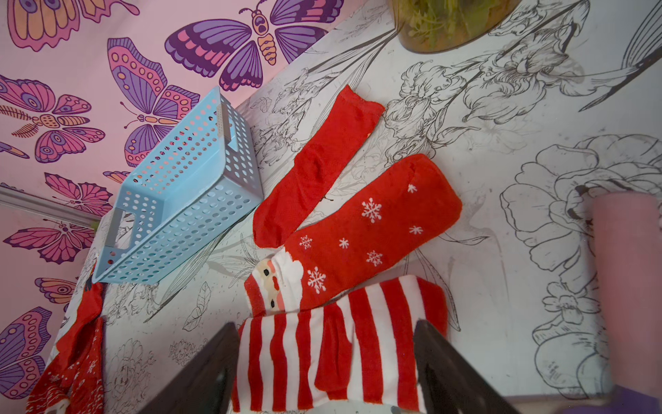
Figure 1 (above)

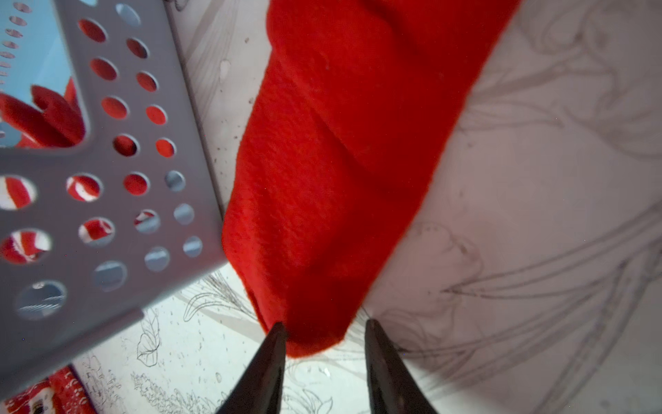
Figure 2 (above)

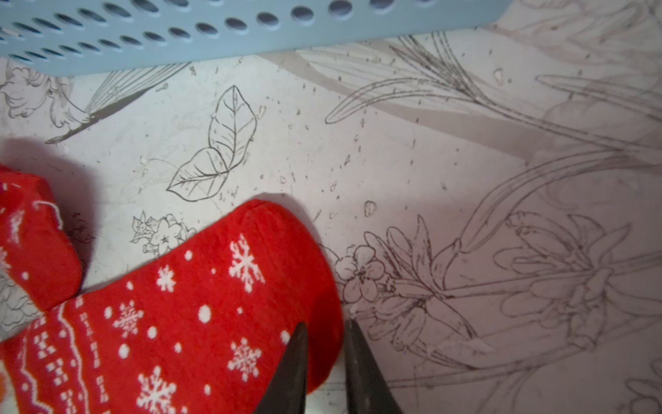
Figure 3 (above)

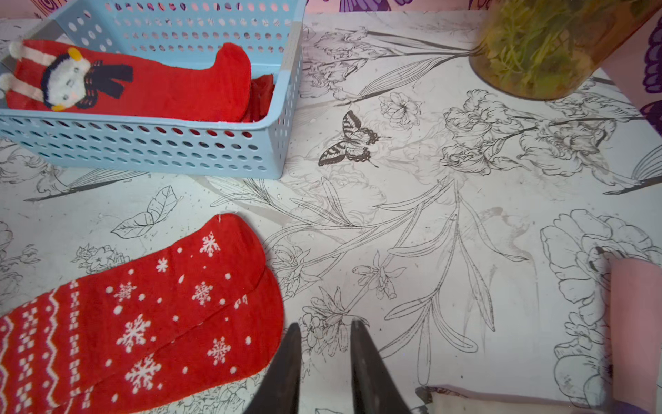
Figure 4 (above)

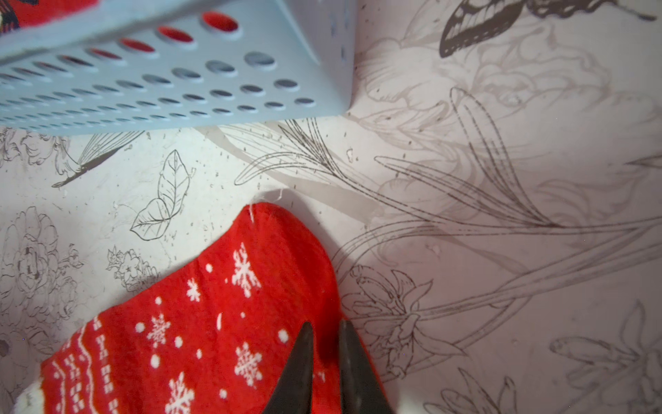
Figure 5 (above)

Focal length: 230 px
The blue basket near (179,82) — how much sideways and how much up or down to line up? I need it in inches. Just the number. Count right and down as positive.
[-2.2, -3.4]
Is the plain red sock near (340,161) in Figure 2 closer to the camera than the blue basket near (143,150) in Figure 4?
yes
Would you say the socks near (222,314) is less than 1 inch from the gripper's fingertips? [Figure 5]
no
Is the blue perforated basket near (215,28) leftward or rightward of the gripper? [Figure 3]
left
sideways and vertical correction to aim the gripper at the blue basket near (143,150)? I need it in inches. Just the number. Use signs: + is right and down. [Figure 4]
[-6.9, -1.2]
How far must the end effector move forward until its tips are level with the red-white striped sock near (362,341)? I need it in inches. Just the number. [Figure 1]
2.4
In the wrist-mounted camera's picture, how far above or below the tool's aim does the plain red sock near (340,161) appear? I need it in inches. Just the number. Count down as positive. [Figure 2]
-2.5
